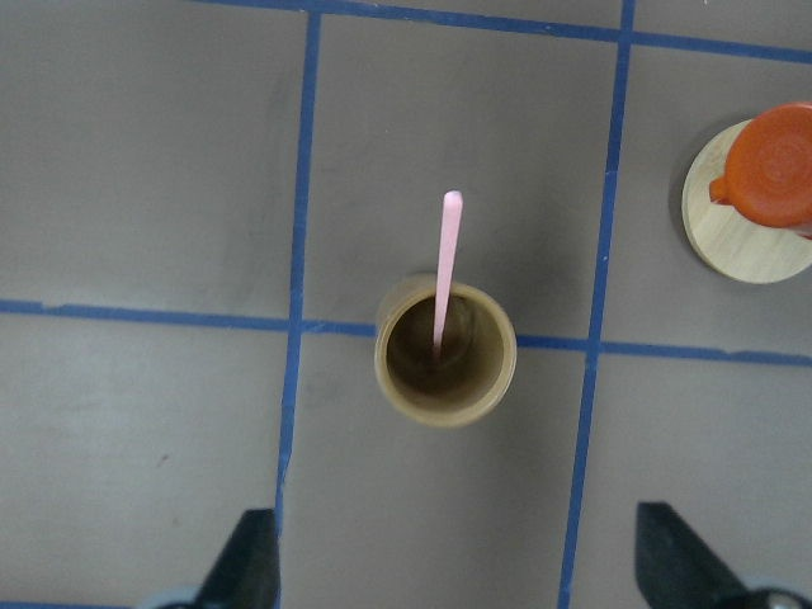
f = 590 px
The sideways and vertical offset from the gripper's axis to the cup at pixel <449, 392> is 14 mm right and 26 mm down.
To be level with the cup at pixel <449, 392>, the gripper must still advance 227 mm.
